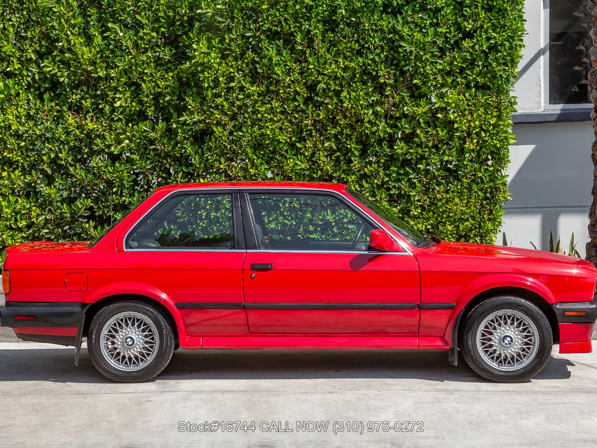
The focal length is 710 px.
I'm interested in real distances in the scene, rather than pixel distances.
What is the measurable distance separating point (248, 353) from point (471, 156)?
3242mm

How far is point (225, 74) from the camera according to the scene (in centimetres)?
768

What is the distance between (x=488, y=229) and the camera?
25.9ft

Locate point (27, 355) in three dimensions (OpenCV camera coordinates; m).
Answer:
(-2.64, 1.28, 6.95)

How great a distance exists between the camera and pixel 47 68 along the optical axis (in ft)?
25.5

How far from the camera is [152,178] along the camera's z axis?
26.0 ft

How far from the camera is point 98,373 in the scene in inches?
241

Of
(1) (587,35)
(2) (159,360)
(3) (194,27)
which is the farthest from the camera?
(1) (587,35)

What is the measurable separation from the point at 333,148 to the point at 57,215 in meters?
3.17

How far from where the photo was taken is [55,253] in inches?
227

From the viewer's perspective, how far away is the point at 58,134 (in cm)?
784

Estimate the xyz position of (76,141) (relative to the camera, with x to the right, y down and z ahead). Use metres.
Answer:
(-2.46, -0.91, 7.90)

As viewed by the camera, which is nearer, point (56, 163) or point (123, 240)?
point (123, 240)

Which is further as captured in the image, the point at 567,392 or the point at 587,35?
the point at 587,35

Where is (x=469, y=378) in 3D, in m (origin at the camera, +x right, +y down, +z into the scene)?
(1.38, 1.25, 5.75)

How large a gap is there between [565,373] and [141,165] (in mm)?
4765

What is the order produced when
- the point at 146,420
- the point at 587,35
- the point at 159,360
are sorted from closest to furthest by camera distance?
the point at 146,420, the point at 159,360, the point at 587,35

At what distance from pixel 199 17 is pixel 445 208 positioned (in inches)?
134

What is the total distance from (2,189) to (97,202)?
3.38 feet

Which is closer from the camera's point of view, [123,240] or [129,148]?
[123,240]

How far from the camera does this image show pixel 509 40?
7.63 m

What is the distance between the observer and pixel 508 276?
5.53m

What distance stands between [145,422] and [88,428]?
366 millimetres
